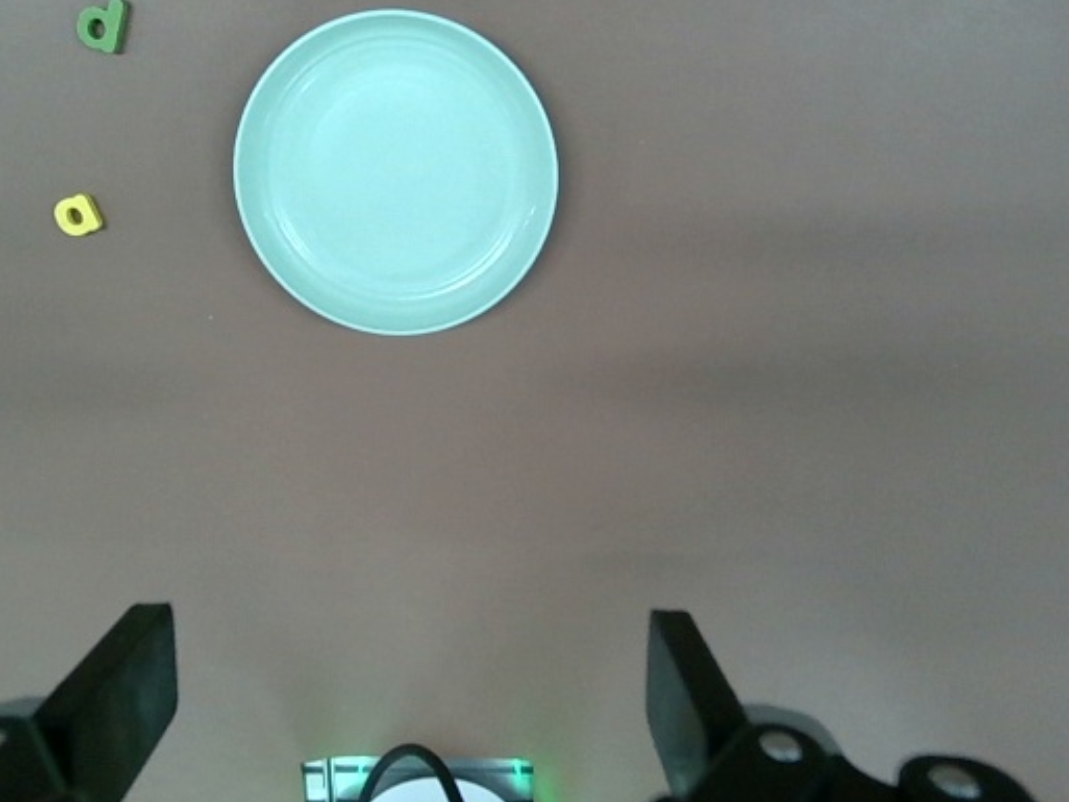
Q1. Give your best guess for how wide the green plate at x=399, y=169 is. (in millimetres)
A1. 198 mm

Q2. what is distance of the green plate at x=399, y=169 to the camera
(in millimetres)
A2. 513 mm

